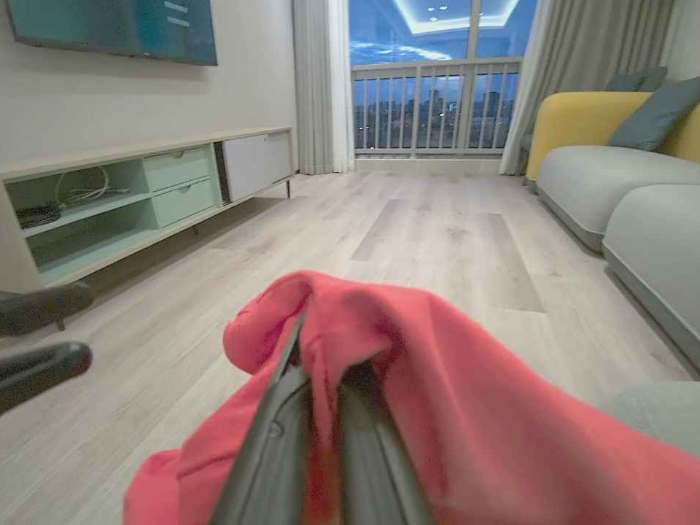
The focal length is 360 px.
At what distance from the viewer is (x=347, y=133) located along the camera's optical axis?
3.84 meters

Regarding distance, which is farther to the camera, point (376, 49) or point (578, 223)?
point (376, 49)

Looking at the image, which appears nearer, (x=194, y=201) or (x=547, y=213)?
(x=194, y=201)

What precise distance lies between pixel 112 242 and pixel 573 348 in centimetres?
167.7

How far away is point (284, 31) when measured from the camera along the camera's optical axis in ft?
10.92

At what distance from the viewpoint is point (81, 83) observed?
4.736ft

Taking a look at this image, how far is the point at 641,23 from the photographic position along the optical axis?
9.994 ft

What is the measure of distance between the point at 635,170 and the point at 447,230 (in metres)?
0.85

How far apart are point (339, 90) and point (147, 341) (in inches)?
128.66

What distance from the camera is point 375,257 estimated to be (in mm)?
1751

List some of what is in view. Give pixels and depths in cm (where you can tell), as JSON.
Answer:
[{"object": "balcony window", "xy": [424, 102]}, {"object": "low media cabinet", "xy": [97, 204], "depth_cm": 128.9}]

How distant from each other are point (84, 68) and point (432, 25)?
3309 mm

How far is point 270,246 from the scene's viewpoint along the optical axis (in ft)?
6.26

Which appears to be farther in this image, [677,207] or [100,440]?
[677,207]

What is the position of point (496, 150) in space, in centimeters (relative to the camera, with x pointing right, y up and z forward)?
(152.0, 115.7, 390.9)

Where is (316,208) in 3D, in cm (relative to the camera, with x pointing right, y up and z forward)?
(-23.7, 37.8, 260.4)

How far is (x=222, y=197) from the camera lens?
1993 millimetres

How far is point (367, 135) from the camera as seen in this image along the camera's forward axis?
4.11 metres
